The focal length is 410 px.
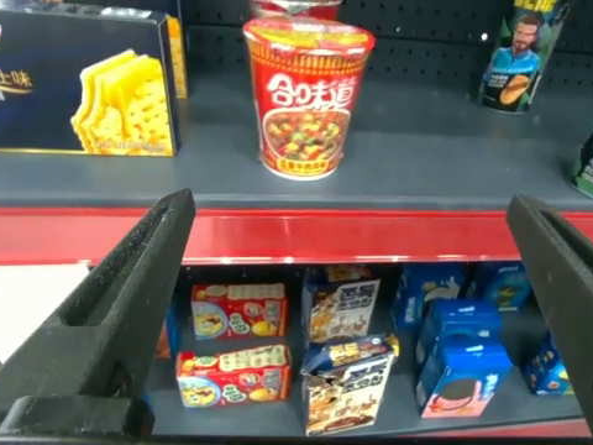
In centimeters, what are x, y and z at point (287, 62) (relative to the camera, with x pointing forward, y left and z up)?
(26.4, 0.5, 10.3)

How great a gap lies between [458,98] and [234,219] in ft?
1.25

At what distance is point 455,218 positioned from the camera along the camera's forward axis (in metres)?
0.32

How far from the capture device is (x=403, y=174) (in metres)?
0.35

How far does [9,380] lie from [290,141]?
0.840 feet

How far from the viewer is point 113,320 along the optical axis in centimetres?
8.1

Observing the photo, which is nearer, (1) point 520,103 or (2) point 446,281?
(1) point 520,103

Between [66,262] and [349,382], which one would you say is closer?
[66,262]

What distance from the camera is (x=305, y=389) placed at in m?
0.51

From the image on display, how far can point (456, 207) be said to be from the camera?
0.32 metres

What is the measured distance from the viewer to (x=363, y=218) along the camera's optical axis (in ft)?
1.00

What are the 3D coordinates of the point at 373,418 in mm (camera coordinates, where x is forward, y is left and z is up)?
(570, -111, -280)

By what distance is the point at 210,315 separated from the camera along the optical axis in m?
0.65

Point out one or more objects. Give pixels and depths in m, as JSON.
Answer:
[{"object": "red shelf lip", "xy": [331, 235], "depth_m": 0.306}]

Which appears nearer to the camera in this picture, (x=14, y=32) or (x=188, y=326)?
(x=14, y=32)

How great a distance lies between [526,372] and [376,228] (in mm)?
545

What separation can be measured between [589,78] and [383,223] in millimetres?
500

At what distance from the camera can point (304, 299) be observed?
0.63 metres
